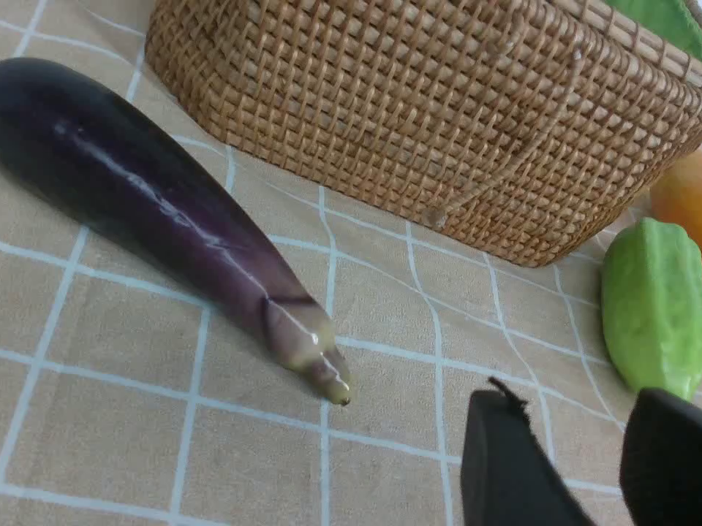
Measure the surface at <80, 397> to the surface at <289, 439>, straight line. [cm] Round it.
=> 7 centimetres
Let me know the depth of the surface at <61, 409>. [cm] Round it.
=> It's about 18 centimetres away.
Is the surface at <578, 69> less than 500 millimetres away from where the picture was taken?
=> yes
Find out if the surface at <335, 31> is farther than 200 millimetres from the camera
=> yes
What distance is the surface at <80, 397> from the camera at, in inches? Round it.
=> Roughly 7 inches from the viewpoint.
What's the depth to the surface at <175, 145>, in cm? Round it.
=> 23 centimetres or so.
